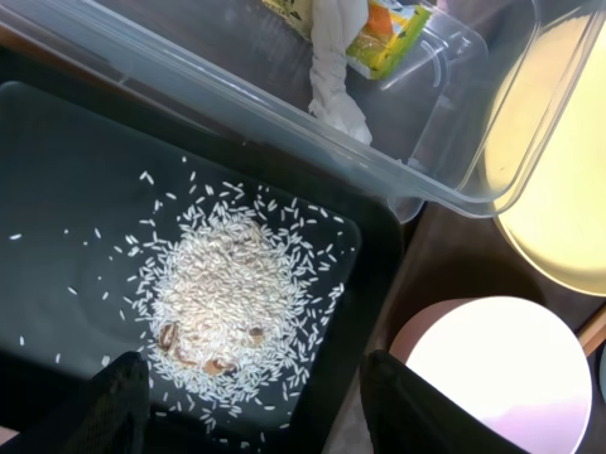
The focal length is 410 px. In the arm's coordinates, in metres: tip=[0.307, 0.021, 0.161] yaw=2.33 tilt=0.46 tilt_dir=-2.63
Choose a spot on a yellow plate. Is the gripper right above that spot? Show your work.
Yellow plate: pixel (575, 225)
Spot straight below the gripper: (218, 281)
Gap right in the picture ≈ 0.249 m
Gap up in the picture ≈ 0.037 m
Picture right, in the arm's axes = (cos(yaw), sin(yaw)) = (cos(2.33), sin(2.33)) = (-0.688, 0.725)
Picture up, in the arm's axes = (-sin(yaw), cos(yaw)) = (-0.725, -0.688)
Move = gap right × picture right + gap up × picture up = 0.249 × (-0.688, 0.725) + 0.037 × (-0.725, -0.688) = (-0.198, 0.155) m
Goal = tip + move = (0.307, 0.021) + (-0.198, 0.155) = (0.109, 0.176) m
Distance to move = √((-0.198)² + 0.155²) = 0.251 m
Lined up (within 0.02 m)? 0.251 ≥ 0.02, so no
